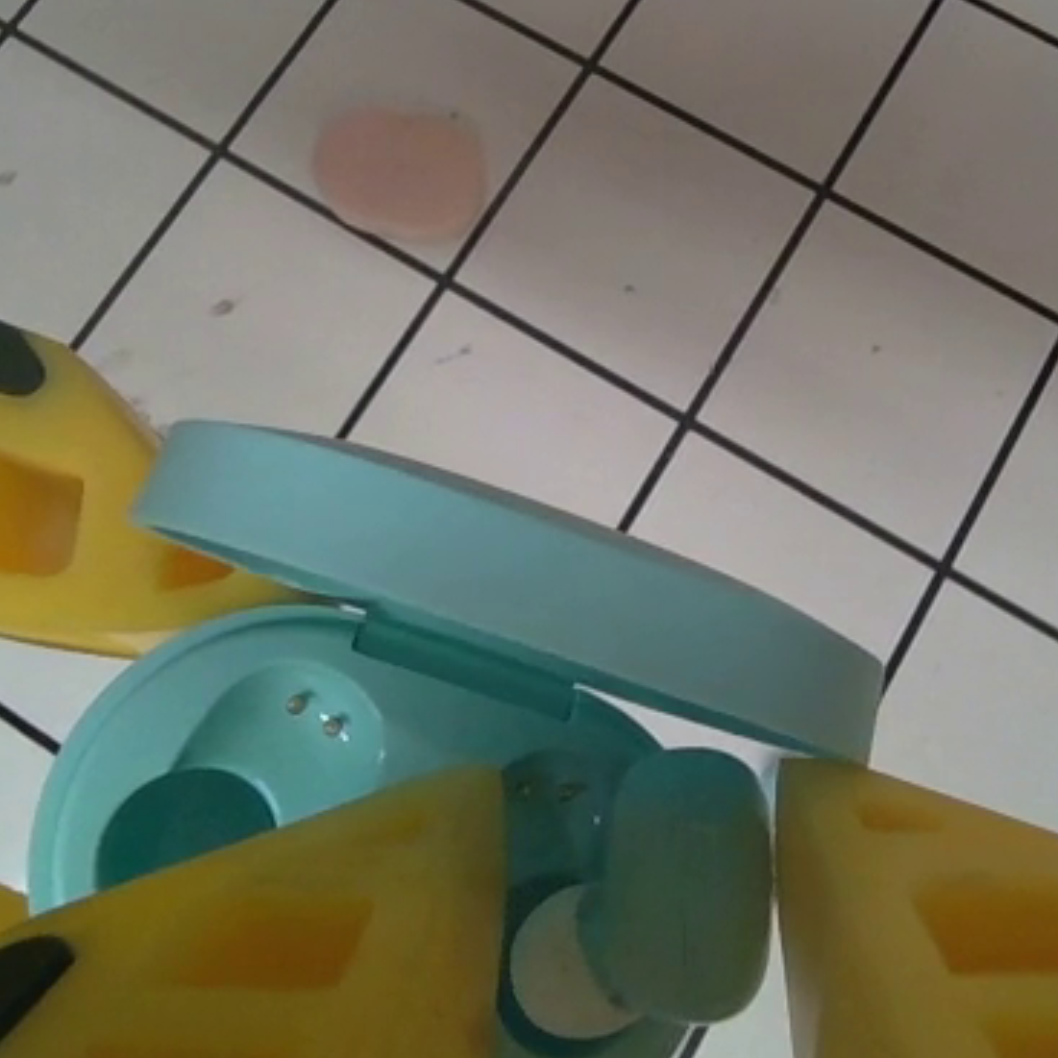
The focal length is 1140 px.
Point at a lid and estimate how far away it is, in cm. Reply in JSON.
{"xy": [479, 569], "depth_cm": 8.0}
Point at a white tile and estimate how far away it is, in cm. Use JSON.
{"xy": [774, 27], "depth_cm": 43.2}
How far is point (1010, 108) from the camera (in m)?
0.42
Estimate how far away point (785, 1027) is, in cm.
34.8
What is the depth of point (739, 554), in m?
0.38
